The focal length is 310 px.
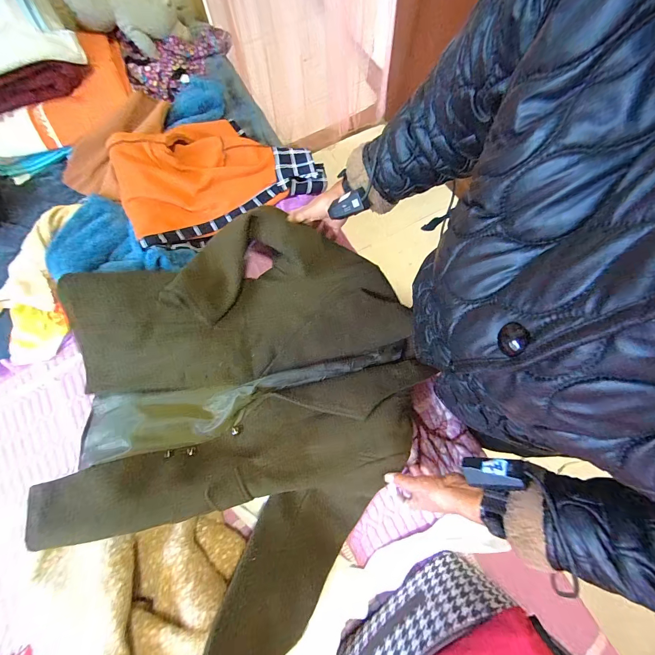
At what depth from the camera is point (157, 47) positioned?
101.4cm

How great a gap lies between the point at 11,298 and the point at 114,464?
0.472 metres

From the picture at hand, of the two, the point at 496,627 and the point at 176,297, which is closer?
the point at 496,627

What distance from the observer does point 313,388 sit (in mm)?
649

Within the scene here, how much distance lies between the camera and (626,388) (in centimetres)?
14.2

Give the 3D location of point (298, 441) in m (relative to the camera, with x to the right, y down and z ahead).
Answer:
(-0.057, 0.224, 0.609)

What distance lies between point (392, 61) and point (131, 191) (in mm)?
2212

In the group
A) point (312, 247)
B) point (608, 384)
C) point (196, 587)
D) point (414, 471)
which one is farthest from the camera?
point (312, 247)

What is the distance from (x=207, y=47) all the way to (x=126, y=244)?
0.875 meters

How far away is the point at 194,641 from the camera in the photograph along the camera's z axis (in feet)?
1.478

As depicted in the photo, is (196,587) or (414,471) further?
(414,471)

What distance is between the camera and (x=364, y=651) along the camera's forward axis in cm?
51.6

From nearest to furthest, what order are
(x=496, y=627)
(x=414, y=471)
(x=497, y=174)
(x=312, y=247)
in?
(x=497, y=174) → (x=496, y=627) → (x=414, y=471) → (x=312, y=247)

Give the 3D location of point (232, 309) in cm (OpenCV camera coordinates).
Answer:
(-20.6, -3.9, 66.9)

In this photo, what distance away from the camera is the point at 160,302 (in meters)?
0.636

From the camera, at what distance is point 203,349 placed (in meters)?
0.664

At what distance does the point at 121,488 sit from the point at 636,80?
0.735m

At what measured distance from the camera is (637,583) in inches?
11.23

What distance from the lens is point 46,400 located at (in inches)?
27.18

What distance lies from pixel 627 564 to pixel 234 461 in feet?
1.746

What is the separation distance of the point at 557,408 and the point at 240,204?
30.22 inches

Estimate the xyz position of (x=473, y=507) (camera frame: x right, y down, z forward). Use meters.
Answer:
(0.201, 0.248, 0.427)

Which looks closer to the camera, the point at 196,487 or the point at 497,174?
the point at 497,174
